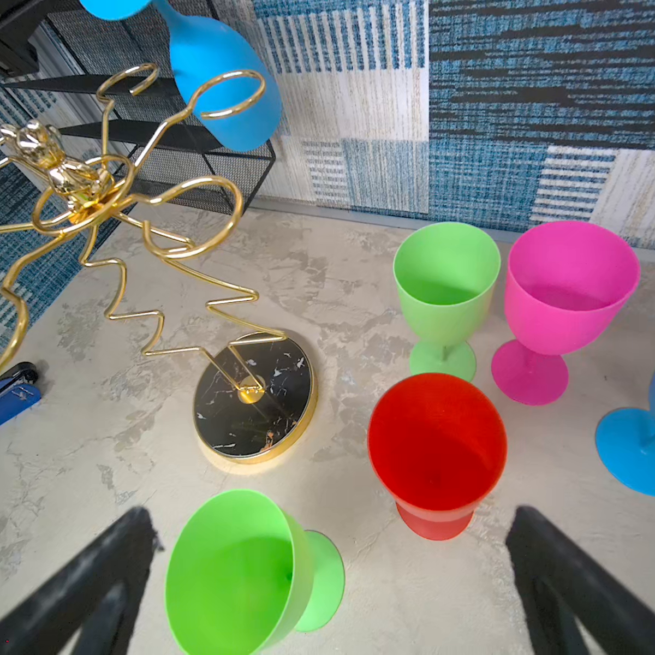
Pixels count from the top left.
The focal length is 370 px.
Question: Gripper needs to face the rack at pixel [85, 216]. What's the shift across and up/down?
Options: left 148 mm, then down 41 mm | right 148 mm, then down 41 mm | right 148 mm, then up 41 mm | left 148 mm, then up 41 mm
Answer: left 148 mm, then up 41 mm

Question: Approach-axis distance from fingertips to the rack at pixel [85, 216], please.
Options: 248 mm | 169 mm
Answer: 169 mm

